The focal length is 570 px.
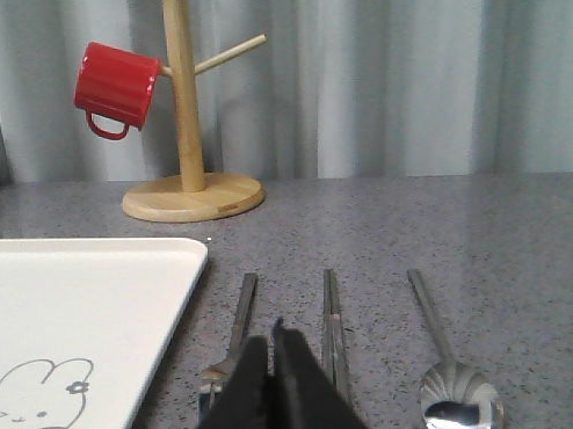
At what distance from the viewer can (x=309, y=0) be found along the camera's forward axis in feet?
2.04

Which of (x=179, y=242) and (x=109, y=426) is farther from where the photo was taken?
(x=179, y=242)

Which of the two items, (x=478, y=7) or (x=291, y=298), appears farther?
(x=478, y=7)

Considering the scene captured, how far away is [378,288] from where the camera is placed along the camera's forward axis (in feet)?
1.32

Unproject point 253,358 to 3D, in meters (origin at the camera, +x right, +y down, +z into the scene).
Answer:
(-0.006, 0.026, 0.101)

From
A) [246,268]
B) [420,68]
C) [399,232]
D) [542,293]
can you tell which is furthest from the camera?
[420,68]

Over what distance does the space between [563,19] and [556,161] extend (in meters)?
0.15

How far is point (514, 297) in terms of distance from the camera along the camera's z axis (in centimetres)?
38.3

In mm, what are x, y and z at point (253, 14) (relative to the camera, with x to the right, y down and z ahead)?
(-36, -217, 623)

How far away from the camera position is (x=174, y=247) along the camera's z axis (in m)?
0.46

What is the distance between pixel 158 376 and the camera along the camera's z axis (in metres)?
0.31

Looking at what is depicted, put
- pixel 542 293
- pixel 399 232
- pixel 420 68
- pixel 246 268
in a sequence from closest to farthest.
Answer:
pixel 542 293, pixel 246 268, pixel 399 232, pixel 420 68

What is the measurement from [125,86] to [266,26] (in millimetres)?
190

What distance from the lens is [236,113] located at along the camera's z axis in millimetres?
661

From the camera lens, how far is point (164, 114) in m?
0.68

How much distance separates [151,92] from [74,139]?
0.23m

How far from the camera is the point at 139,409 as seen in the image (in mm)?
282

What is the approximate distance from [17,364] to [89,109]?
0.28 m

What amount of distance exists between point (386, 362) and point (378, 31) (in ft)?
1.39

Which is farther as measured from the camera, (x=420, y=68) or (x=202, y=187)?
(x=420, y=68)

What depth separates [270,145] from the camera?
67.9cm

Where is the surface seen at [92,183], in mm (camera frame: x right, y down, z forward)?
(-237, -38, 691)

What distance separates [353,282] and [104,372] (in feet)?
0.60
